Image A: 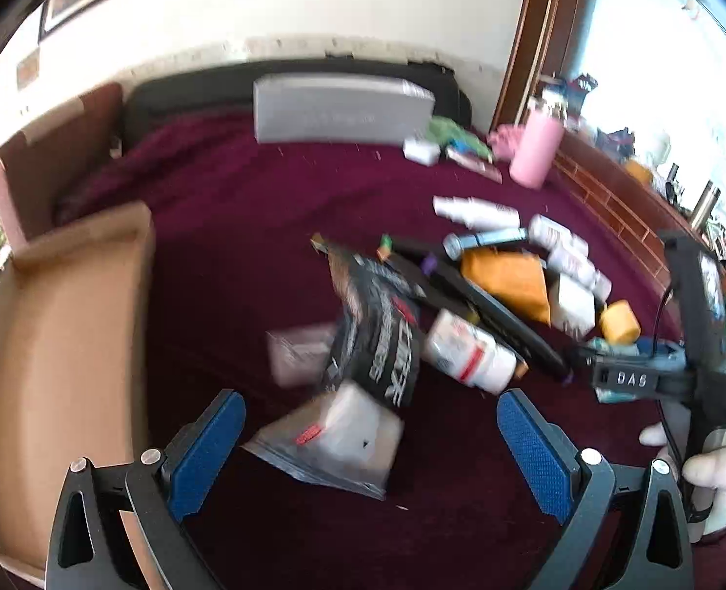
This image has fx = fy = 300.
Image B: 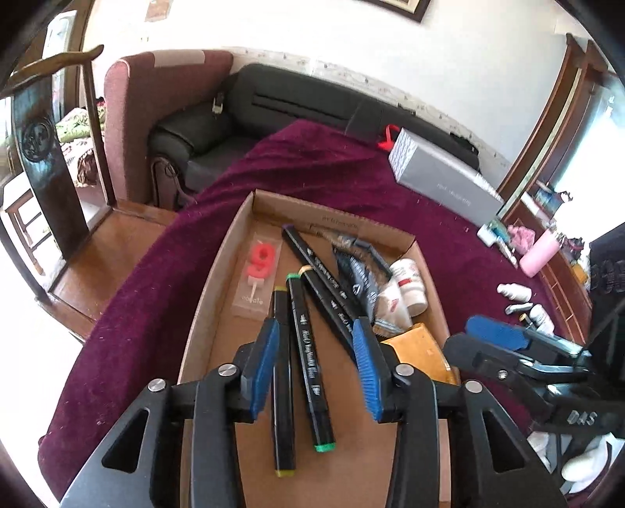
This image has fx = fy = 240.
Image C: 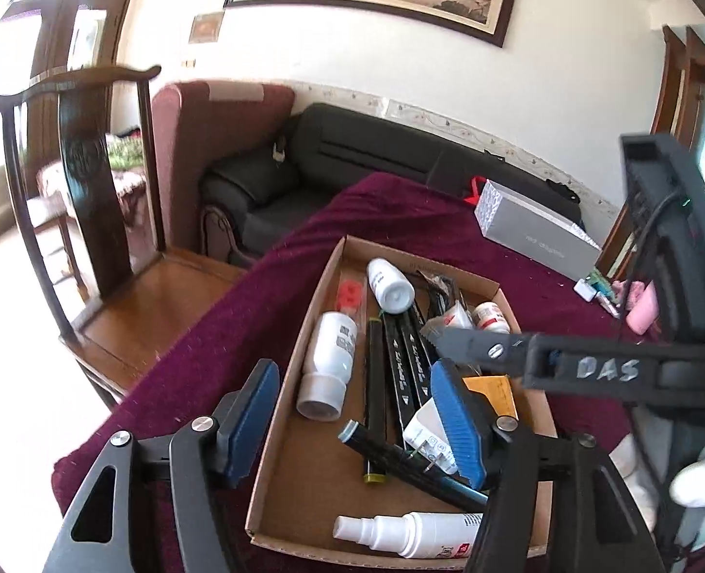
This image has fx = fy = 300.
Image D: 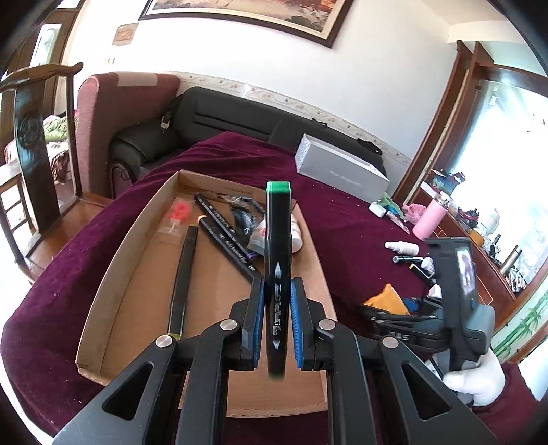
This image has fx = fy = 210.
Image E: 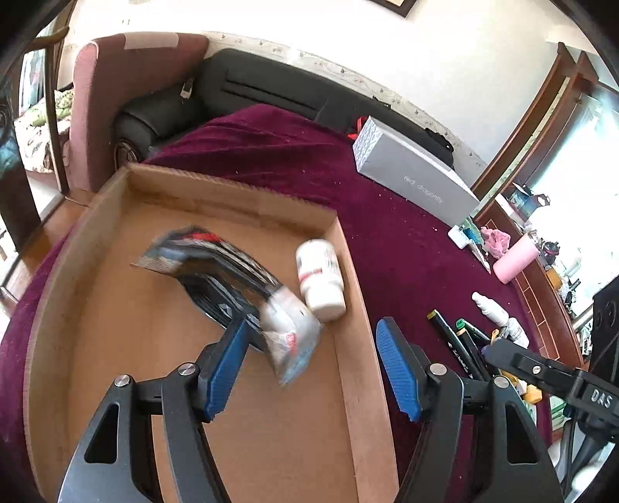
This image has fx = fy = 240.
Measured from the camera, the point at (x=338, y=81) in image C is 1499 mm away.
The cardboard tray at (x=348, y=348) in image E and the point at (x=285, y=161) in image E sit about 279 mm from each other.
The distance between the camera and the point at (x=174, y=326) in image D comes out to 142 mm.
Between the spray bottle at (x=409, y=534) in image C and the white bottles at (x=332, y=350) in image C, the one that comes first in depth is the spray bottle.
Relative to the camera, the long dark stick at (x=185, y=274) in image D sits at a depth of 183 mm.
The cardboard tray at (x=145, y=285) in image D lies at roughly 167 mm from the camera.
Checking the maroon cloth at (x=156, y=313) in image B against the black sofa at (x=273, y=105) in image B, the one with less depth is the maroon cloth.
